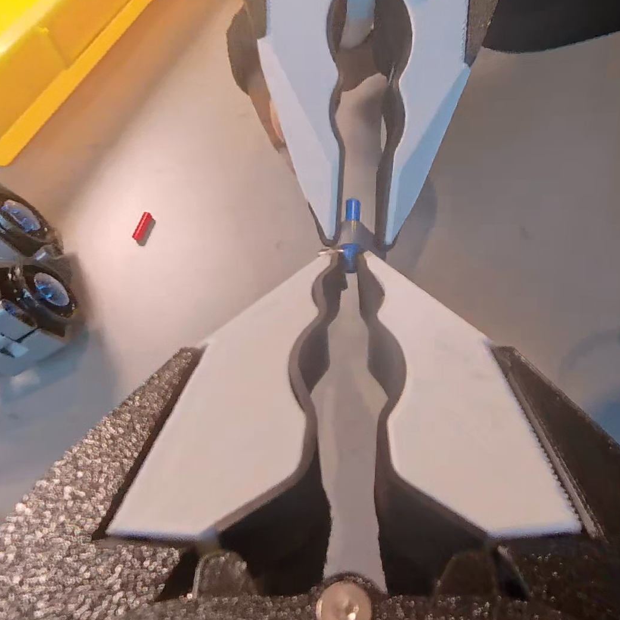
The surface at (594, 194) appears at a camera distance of 22 cm.
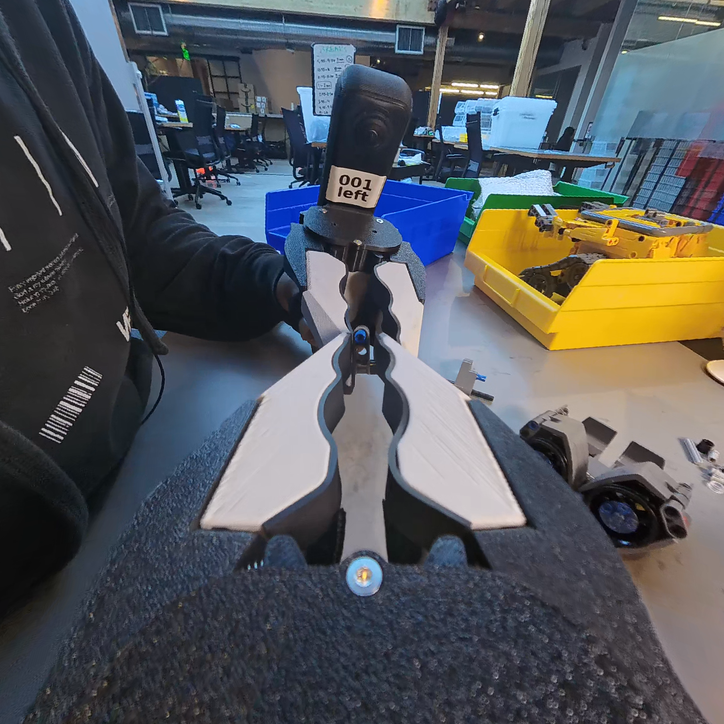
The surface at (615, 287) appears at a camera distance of 29 cm.
